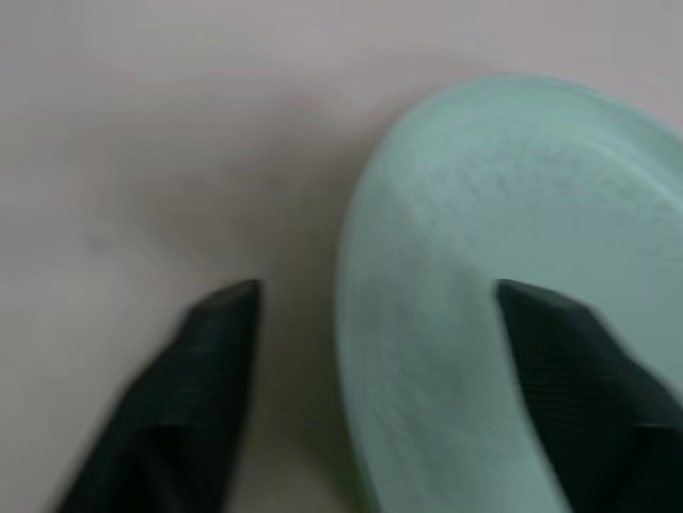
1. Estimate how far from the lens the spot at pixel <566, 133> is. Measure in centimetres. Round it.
About 16 cm from the camera.
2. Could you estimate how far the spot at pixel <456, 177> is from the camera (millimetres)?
The spot at pixel <456, 177> sits about 138 mm away.
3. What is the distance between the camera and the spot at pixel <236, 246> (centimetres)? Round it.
About 11 cm.
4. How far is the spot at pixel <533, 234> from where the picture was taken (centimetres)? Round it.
Looks like 14 cm.
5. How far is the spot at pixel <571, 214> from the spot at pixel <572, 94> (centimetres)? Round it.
It comes to 5 cm.
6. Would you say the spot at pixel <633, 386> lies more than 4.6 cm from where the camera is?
Yes
